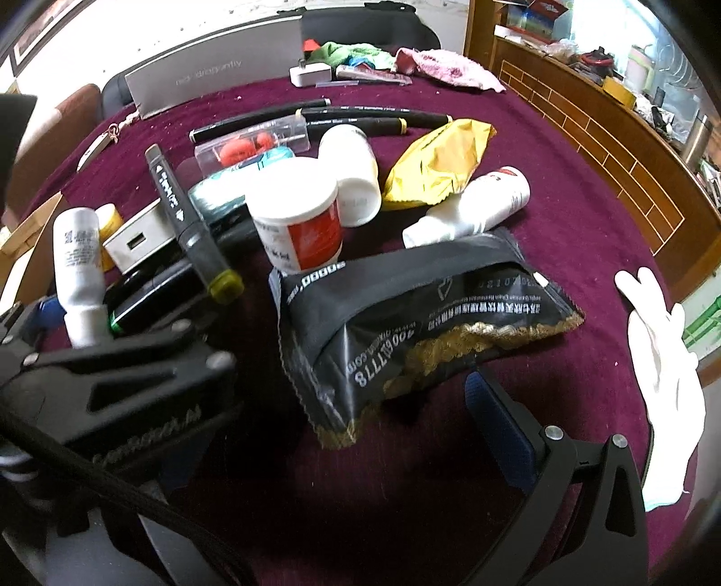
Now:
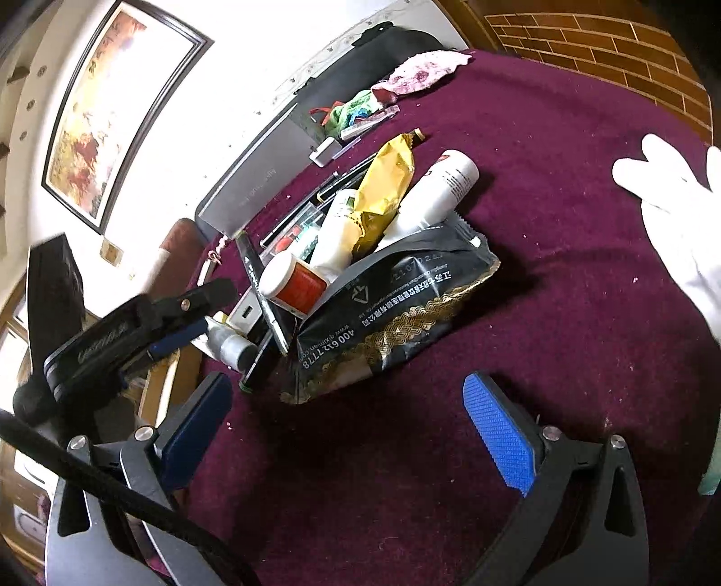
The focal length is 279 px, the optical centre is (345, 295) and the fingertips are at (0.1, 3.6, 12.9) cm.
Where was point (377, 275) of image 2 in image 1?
[472, 274]
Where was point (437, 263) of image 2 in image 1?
[534, 292]
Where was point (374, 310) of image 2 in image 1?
[443, 311]
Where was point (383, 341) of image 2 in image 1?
[431, 352]
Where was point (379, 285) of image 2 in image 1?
[466, 285]
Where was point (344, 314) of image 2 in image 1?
[420, 309]
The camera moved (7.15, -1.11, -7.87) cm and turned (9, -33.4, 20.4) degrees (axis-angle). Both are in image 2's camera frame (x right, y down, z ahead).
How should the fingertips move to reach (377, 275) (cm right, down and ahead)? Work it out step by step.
In image 1: (472, 274)
Lens distortion: small
Corrected for the turn = (472, 274) rotated by (-9, 33.4, -20.4) degrees = (753, 206)
Disparity in x = 753 - 377 = 376 px
Pixels from centre = 753 - 345 = 408 px
Depth = (focal length · move right - pixels from centre · move ahead) / disparity = (279 · 7.15 - 408 · (-7.87)) / 376 = (1994.85 - (-3210.96)) / 376 = 5205.81 / 376 = 13.8 cm
Right of the camera = (x - centre x) · depth / focal length = (377 - 345) · 13.8 / 279 = 1.6 cm
Down from the camera = (y - centre y) · depth / focal length = (275 - 295) · 13.8 / 279 = -1.0 cm
From the fingertips = (right, down, depth) - fingertips = (1.6, -1.0, 13.8) - (0.1, 3.6, 12.9) = (1.5, -4.6, 0.9) cm
Would the fingertips close on that exact spot? no
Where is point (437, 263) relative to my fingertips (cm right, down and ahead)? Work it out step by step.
In image 1: (534, 292)
Lens distortion: too large to triangulate
Estimated depth ≈ 11.9 cm
Right of the camera ≈ 4.1 cm
Down from the camera ≈ -1.4 cm
From the fingertips = (right, down, depth) - fingertips = (4.1, -1.4, 11.9) - (0.1, 3.6, 12.9) = (4.0, -5.0, -1.0) cm
Would the fingertips close on that exact spot? no
